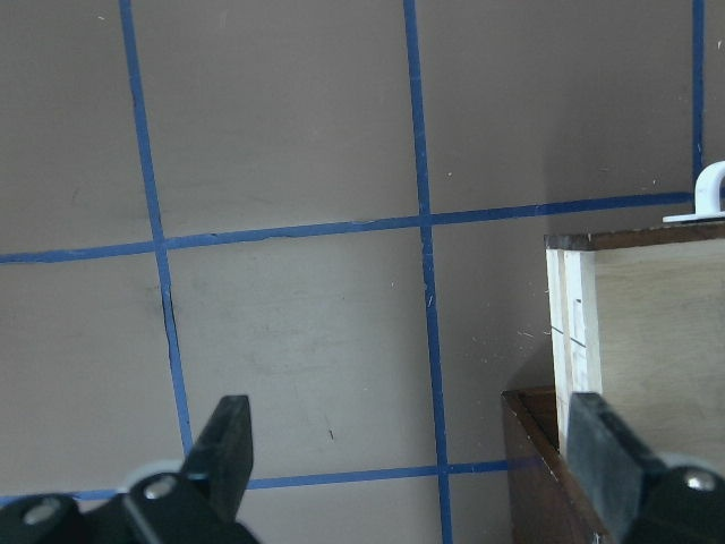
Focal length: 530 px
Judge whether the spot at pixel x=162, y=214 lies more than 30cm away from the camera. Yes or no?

Yes

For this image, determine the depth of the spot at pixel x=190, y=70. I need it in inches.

17.9in

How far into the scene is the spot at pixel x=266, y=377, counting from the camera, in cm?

49.1cm

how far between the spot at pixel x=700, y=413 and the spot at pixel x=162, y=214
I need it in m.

0.449m

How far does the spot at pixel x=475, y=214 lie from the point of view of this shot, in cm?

46.8cm

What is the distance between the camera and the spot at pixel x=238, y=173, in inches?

18.3in

